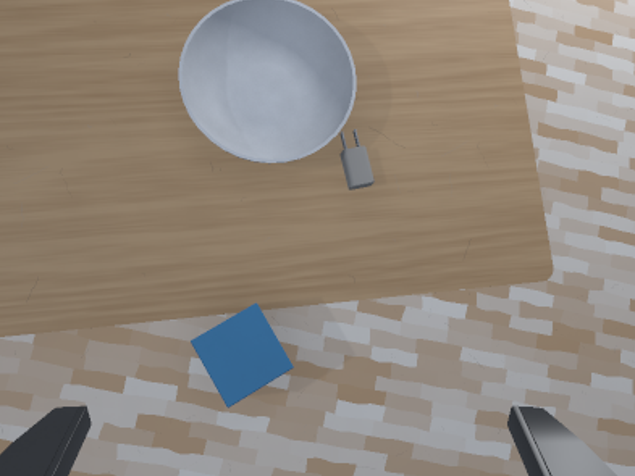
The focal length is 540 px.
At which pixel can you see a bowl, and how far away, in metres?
[267,78], 0.508 metres

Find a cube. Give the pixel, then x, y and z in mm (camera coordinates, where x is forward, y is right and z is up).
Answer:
(241,355), at (414, -59, -91)

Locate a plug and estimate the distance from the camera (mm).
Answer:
(356, 165), 496 mm

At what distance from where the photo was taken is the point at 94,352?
0.453 metres

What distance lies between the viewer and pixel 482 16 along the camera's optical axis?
0.558 m

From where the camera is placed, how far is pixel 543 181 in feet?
1.776

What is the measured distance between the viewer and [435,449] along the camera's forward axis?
1.592ft

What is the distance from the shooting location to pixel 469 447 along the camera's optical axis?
1.608ft
